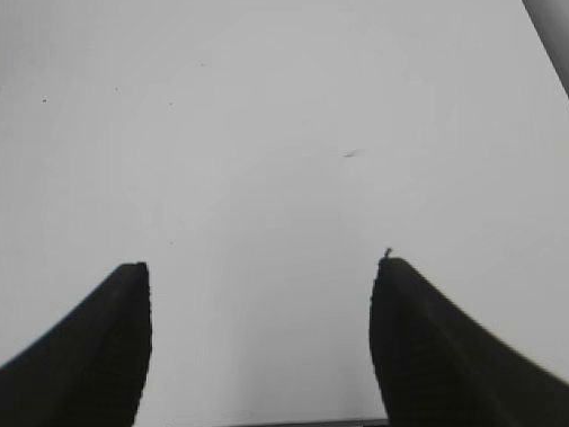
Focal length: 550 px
(1) please estimate depth for point column 293, row 370
A rough figure will do. Reply in plain English.
Solution: From the lens, point column 293, row 370 is about 299 millimeters away.
(2) From the camera, how far is point column 497, row 208? A rough figure will do. Reply in plain English.
Solution: Point column 497, row 208 appears at a camera distance of 344 millimeters.
(3) Is point column 224, row 256 out past 700 millimeters from the camera? Yes or no?
Solution: No.
